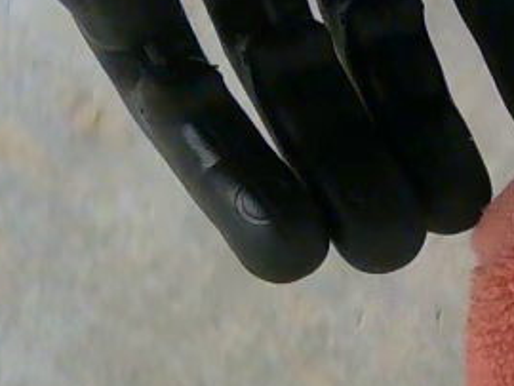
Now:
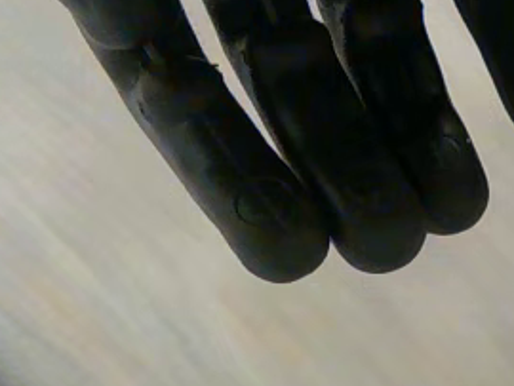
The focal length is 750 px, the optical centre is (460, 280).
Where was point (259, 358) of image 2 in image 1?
out of view
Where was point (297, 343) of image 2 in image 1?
out of view
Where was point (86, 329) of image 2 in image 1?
out of view
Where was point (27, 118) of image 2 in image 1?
out of view
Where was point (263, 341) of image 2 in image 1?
out of view
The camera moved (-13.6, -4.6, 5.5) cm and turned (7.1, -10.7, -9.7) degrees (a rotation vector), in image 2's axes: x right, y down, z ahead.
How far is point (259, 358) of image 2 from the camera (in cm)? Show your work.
In image 1: out of view, so can't triangulate
Depth by eye: about 55.2 cm
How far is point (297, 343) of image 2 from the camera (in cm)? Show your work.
In image 1: out of view, so can't triangulate
Depth by eye: about 55.2 cm
